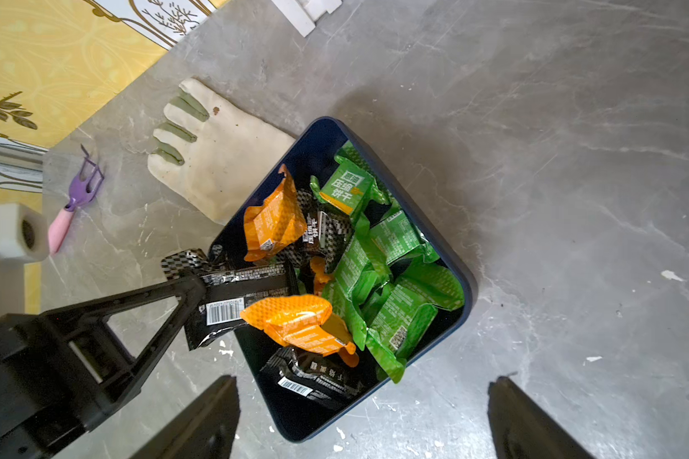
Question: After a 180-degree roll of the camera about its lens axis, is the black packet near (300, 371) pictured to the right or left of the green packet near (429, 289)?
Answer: right

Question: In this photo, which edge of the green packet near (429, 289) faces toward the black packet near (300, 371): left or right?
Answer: left

